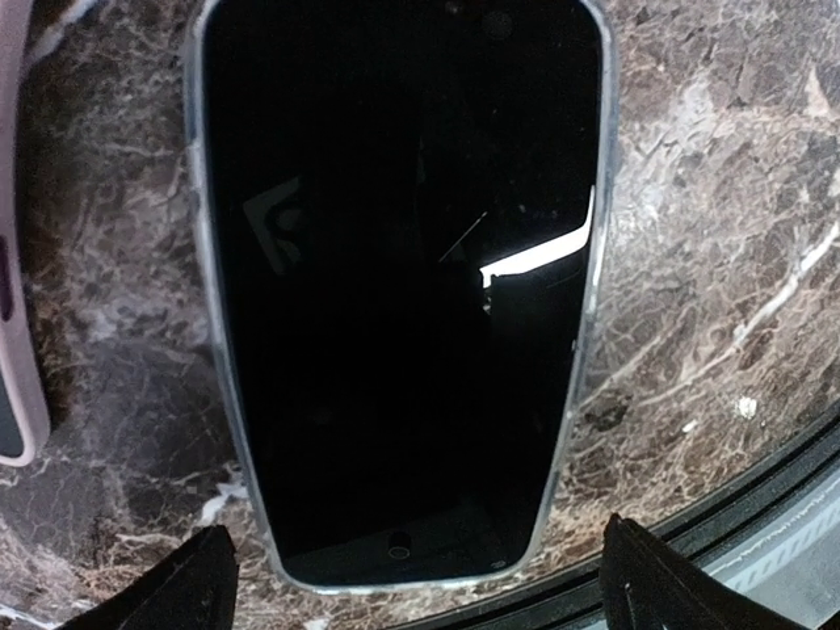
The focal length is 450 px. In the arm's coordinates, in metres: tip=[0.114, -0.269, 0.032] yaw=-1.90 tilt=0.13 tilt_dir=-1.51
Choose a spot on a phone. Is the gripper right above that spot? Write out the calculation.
Phone: at (398, 156)
Going straight down, the gripper lands at: (413, 516)
Error right in the picture ≈ -0.001 m
Error up in the picture ≈ 0.082 m
Picture right, in the arm's axes = (cos(yaw), sin(yaw)) = (cos(-1.90), sin(-1.90)) = (-0.323, -0.946)
Picture up, in the arm's axes = (-sin(yaw), cos(yaw)) = (0.946, -0.323)
Move = error right · picture right + error up · picture up = -0.001 · (-0.323, -0.946) + 0.082 · (0.946, -0.323) = (0.078, -0.026) m
New position = tip + move = (0.114, -0.269) + (0.078, -0.026) = (0.192, -0.295) m
Length of the move = √(0.078² + (-0.026)²) = 0.082 m
Lined up (within 0.02 m)? 0.082 ≥ 0.02, so no
